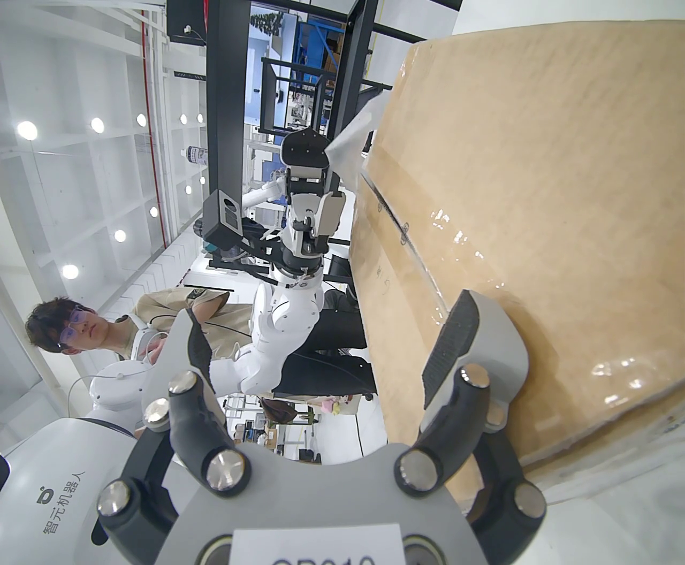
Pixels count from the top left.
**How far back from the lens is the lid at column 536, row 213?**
9.2 centimeters

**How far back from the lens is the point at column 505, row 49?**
11.2 centimeters

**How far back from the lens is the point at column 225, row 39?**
56.6 centimeters

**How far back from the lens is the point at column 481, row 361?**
8.2 centimeters

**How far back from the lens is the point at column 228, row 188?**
78.1 centimeters

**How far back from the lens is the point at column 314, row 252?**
32.3 centimeters

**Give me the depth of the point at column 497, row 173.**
11.1 centimeters

